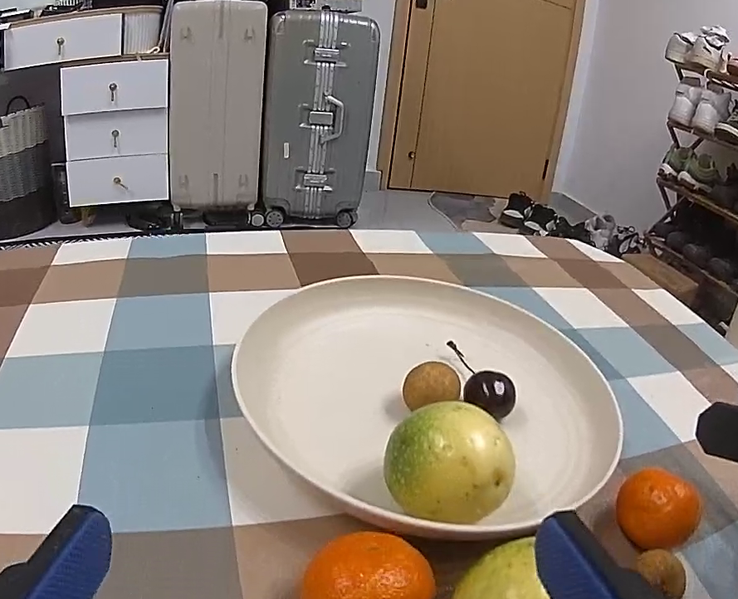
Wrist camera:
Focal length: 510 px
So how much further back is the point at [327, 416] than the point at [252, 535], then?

The depth gap between the point at [252, 535] and the farther point at [327, 416] is 6.3 cm.

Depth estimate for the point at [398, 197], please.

The point at [398, 197] sits 220.6 cm from the camera.

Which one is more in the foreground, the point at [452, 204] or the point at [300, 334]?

Of the point at [452, 204] and the point at [300, 334], the lower depth value goes to the point at [300, 334].

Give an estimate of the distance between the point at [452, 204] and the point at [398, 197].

The distance from the point at [452, 204] to the point at [398, 197] is 24.3 cm.

